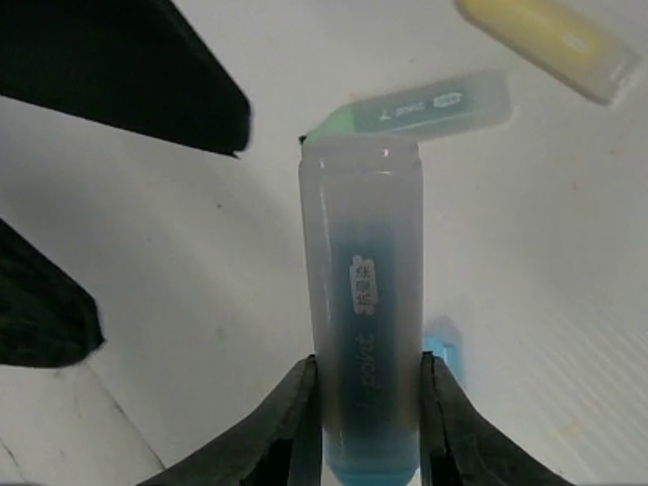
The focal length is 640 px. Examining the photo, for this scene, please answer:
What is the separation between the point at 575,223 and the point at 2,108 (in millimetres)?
340

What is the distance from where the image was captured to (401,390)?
139 millimetres

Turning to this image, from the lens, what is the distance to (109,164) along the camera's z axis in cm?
37.4

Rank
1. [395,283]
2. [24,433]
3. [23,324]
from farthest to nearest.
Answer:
[24,433] > [395,283] > [23,324]

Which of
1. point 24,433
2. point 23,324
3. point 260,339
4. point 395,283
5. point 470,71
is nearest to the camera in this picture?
point 23,324

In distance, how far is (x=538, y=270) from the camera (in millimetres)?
274

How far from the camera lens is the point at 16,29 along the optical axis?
0.491 feet

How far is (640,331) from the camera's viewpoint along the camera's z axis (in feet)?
0.836

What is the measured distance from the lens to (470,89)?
0.927 feet

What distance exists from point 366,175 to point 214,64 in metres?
0.044

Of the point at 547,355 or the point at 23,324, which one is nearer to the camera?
the point at 23,324

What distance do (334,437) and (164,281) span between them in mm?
231

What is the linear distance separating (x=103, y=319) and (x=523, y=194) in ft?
0.787

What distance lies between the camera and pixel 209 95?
14.7 cm

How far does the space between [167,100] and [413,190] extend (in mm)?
60

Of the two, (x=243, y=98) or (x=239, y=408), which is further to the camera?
(x=239, y=408)

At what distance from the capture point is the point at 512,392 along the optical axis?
10.81 inches

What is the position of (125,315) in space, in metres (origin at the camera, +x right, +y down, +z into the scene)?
(-0.109, 0.041, 0.363)

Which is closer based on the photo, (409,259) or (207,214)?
(409,259)

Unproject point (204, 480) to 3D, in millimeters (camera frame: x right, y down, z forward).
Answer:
(-15, 30, 79)

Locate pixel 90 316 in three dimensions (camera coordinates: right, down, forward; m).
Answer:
(-0.035, 0.011, 0.100)

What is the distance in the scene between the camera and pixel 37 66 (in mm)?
154

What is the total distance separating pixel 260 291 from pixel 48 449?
0.166 meters
